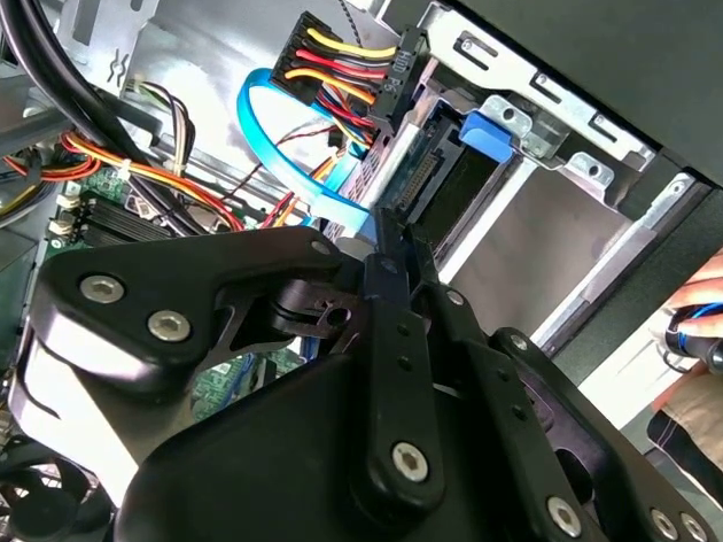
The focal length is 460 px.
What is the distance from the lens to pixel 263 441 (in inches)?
2.59

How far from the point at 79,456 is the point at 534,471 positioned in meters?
0.073

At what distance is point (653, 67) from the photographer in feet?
0.394

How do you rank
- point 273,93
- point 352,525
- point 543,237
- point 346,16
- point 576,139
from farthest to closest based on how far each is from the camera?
point 273,93, point 346,16, point 543,237, point 576,139, point 352,525

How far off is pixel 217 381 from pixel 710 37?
368mm

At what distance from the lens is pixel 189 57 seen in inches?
10.65

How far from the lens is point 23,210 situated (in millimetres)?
289

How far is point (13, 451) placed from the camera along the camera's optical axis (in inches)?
12.51

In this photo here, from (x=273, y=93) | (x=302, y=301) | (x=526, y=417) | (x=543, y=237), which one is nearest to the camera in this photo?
(x=526, y=417)

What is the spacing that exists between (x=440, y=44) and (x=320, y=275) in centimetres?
6.9

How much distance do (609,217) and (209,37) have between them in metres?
0.238

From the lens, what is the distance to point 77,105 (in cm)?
18.0

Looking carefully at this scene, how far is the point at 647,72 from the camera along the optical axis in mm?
121

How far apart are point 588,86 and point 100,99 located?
18.4 cm

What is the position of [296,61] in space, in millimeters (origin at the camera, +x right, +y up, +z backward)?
(-19, 63, -135)

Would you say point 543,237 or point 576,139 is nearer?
point 576,139

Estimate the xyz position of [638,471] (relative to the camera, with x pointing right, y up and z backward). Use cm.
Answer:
(5.5, -3.9, -8.9)

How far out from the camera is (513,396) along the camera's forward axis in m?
0.088

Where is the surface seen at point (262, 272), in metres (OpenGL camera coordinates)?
(-0.021, 0.000, -0.096)

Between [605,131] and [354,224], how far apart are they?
0.082 m

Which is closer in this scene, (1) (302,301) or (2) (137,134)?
(1) (302,301)

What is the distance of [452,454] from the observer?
78mm

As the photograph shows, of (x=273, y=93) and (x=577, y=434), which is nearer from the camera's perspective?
(x=577, y=434)
